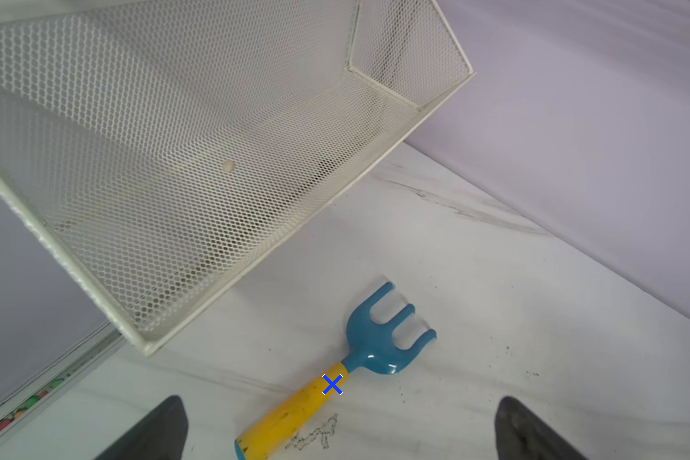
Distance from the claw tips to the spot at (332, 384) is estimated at 18.2 centimeters.
